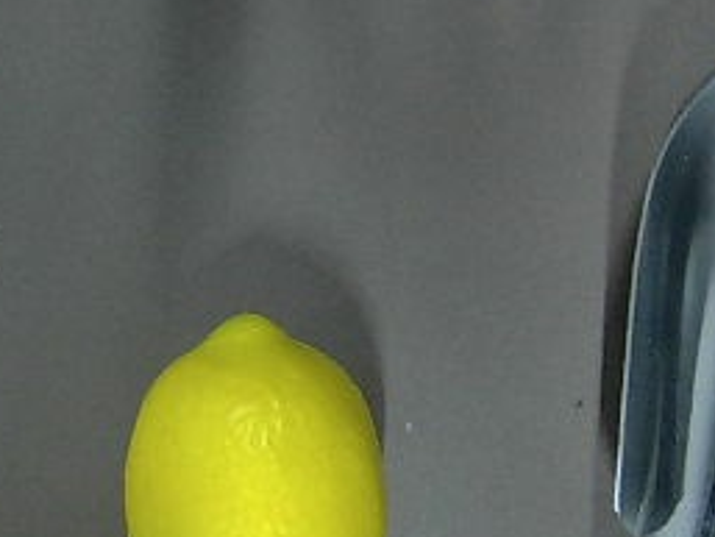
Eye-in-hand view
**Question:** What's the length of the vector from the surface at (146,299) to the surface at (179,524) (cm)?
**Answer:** Looks like 7.5 cm.

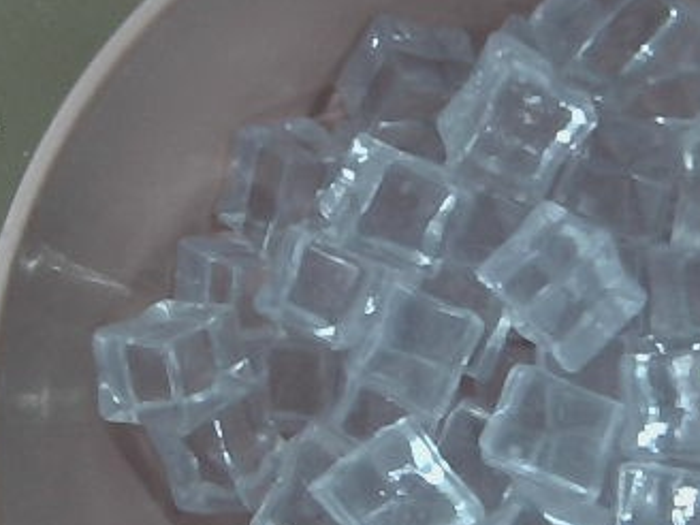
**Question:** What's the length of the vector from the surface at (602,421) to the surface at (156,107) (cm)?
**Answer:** Looks like 10.2 cm.

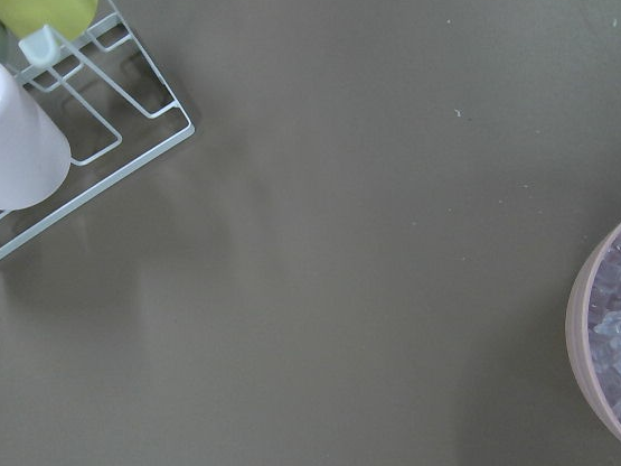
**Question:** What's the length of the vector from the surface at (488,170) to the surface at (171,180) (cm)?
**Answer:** Looks like 27.0 cm.

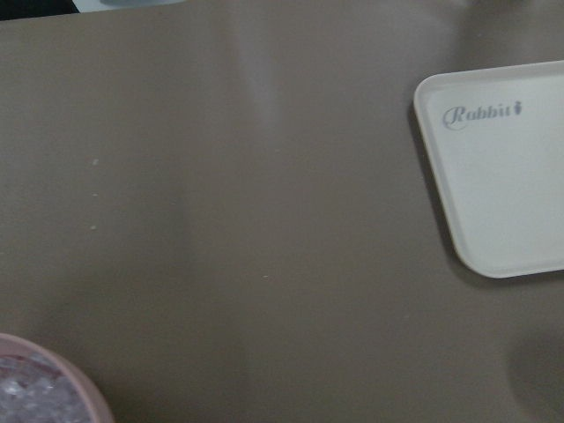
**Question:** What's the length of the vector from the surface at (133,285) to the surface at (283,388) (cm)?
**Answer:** Looks like 16.7 cm.

